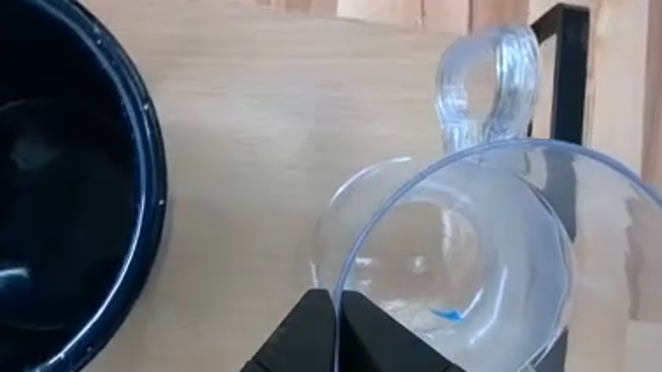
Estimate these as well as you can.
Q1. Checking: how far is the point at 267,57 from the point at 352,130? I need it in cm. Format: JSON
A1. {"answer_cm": 4.4}

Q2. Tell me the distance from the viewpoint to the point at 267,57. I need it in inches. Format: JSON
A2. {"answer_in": 8.7}

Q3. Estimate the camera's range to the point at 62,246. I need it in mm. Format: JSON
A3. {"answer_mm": 198}

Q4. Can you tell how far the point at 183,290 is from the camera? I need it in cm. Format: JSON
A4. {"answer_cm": 20.4}

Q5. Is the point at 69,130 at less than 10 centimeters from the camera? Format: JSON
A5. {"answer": false}

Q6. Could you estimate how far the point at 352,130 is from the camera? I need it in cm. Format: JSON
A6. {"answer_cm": 22.3}

